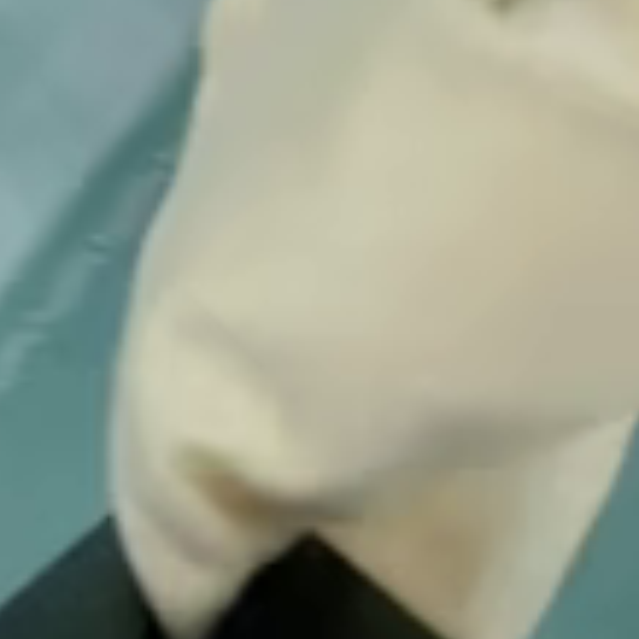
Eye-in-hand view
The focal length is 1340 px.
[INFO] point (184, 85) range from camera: 43.2 centimetres.
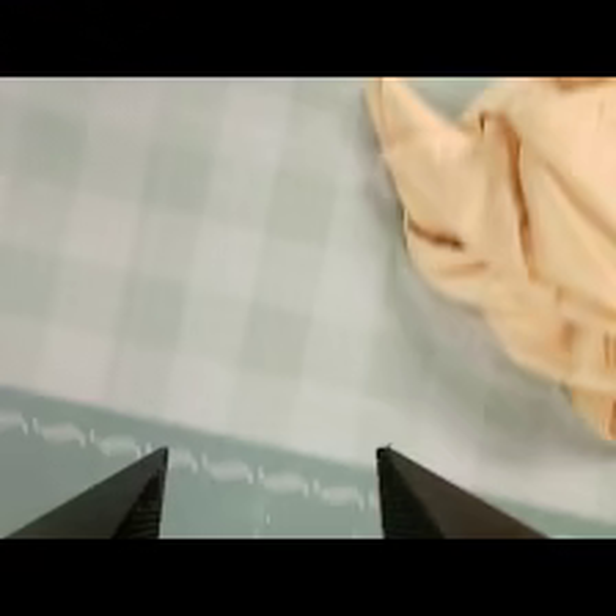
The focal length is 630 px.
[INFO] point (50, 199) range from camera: 38.7 centimetres.
